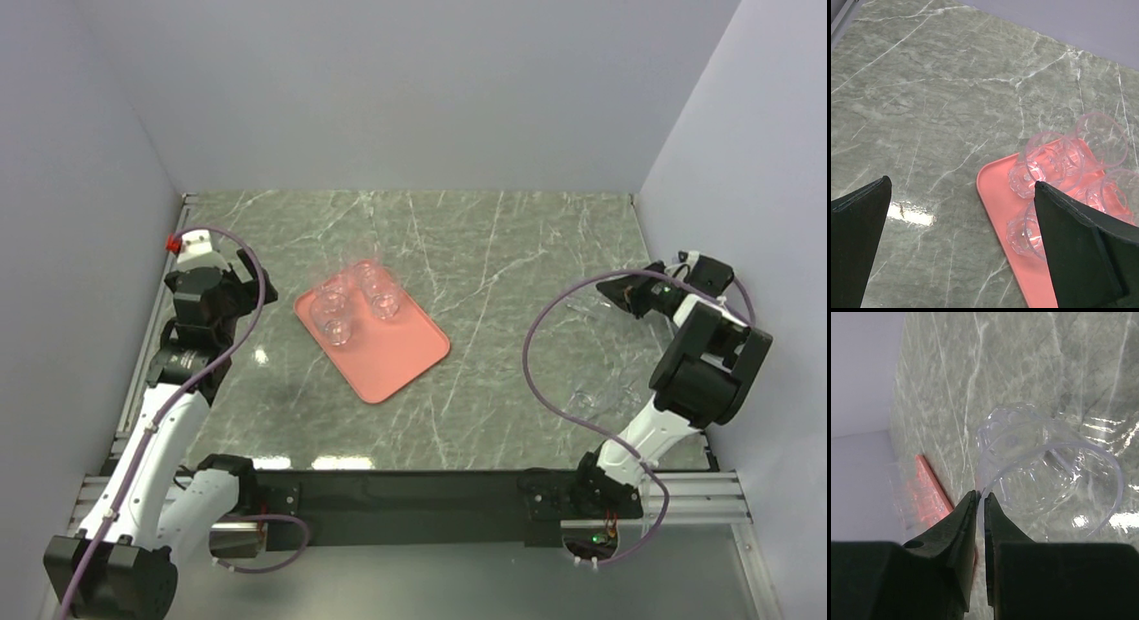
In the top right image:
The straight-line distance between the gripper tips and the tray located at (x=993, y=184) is 246 millimeters.
